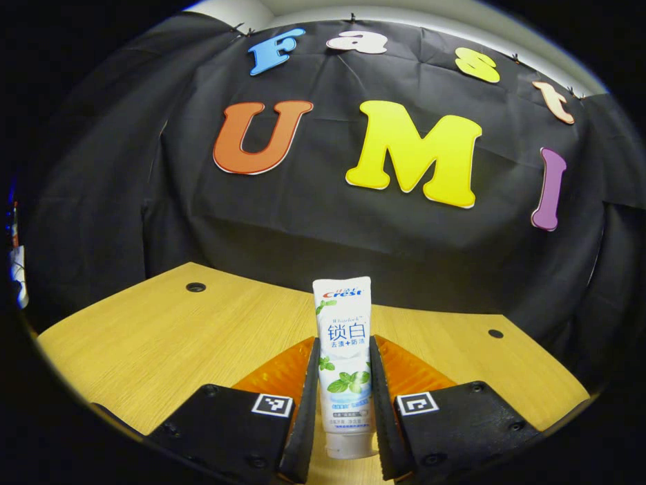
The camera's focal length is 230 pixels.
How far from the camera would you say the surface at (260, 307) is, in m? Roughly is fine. about 0.46m
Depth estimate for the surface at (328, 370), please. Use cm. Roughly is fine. about 11cm
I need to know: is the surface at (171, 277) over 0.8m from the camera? no
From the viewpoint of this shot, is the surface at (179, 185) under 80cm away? yes
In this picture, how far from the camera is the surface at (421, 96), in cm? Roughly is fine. about 44cm
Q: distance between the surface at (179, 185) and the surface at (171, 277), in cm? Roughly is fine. about 32cm
